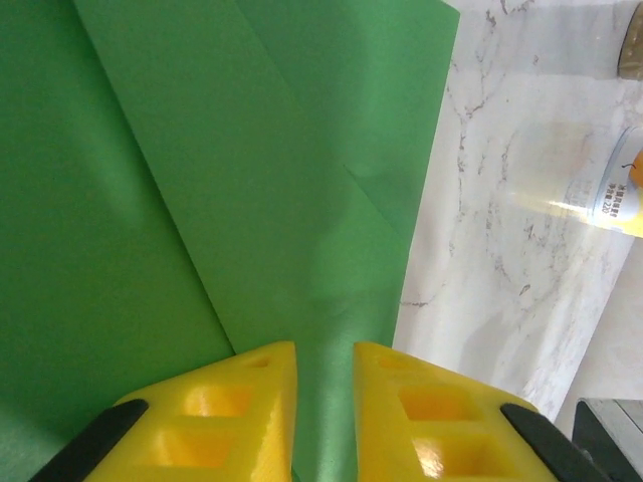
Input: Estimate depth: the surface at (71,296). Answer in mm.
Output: roughly 56 millimetres
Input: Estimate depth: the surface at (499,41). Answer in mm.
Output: roughly 115 millimetres
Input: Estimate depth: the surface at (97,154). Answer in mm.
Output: roughly 54 millimetres
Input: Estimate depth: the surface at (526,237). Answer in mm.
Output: roughly 191 millimetres
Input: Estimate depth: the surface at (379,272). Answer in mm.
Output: roughly 105 millimetres
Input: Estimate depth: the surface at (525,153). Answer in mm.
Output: roughly 156 millimetres
